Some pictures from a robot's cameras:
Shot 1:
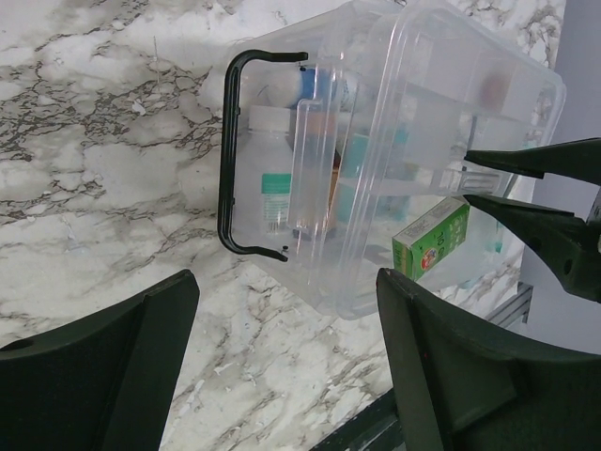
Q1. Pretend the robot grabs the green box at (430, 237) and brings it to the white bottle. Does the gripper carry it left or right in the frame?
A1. left

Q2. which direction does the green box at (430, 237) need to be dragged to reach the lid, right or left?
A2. left

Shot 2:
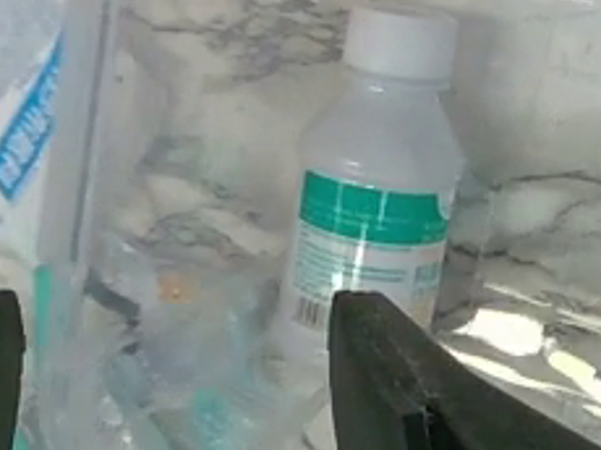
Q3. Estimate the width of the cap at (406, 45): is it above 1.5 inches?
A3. no

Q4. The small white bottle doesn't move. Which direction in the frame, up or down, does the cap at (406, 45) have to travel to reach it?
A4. down

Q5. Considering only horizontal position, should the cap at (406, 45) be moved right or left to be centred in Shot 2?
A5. left

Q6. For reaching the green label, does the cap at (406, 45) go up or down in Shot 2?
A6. down

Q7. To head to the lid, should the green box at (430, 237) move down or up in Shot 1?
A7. up

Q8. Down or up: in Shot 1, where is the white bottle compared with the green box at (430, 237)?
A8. up

